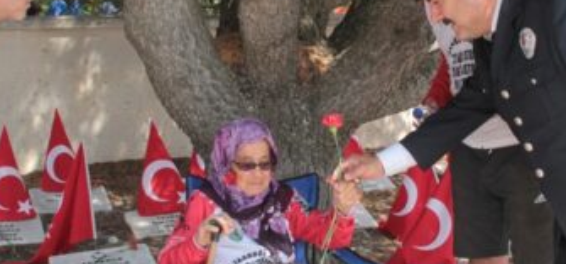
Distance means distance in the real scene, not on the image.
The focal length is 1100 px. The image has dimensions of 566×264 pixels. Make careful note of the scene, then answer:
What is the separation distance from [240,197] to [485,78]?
43.4 inches

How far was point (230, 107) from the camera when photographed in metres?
5.38

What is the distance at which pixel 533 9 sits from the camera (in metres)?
3.35

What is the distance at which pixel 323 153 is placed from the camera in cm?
567

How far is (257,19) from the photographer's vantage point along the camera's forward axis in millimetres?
5203

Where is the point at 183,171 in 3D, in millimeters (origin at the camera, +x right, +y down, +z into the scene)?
(-852, 340, 9393)

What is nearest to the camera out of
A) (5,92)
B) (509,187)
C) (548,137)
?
(548,137)

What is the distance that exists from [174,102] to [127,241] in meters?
1.98

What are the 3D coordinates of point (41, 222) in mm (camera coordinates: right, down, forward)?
(-1622, 607, 7372)

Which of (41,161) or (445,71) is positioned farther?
(41,161)

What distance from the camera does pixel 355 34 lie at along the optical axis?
598cm

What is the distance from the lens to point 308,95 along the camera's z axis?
5638 millimetres

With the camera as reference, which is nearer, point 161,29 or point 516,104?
point 516,104

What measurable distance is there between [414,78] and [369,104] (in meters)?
0.36

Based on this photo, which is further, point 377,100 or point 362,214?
point 362,214

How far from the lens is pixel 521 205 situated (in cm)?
421

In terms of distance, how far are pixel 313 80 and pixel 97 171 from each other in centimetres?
412

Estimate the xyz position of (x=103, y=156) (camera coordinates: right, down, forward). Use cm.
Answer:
(-158, 22, 972)

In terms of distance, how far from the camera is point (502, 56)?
348cm

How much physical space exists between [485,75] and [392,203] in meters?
4.29

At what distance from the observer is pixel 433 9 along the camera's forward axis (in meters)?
3.66

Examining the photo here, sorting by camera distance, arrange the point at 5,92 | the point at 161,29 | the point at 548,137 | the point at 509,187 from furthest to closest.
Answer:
the point at 5,92 → the point at 161,29 → the point at 509,187 → the point at 548,137

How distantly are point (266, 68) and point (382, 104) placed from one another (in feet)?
2.21
